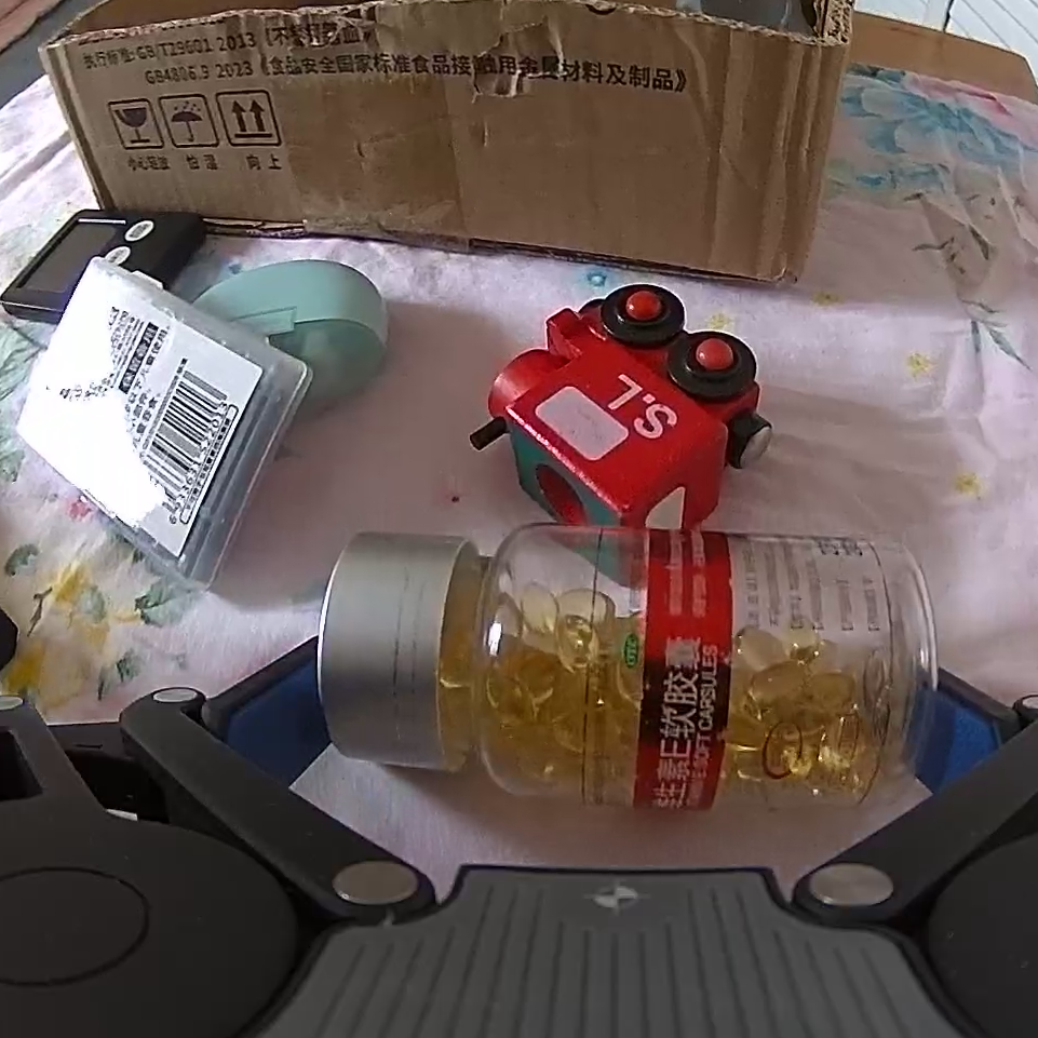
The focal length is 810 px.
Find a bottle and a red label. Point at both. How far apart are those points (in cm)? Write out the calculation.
Bottle: pixel (603, 666), depth: about 11.0 cm
Red label: pixel (687, 603), depth: about 11.2 cm
Offset in the image plane: about 1.5 cm
Depth offset = 11.2 - 11.0 = 0.2 cm
Total distance = sqrt(offset in the image plane^2 + depth offset^2) = sqrt(1.5^2 + 0.2^2) = 1.5 cm
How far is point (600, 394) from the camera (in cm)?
16.2
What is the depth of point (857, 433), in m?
0.191
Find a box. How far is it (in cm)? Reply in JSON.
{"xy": [225, 86], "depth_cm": 19.6}
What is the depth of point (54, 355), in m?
0.176
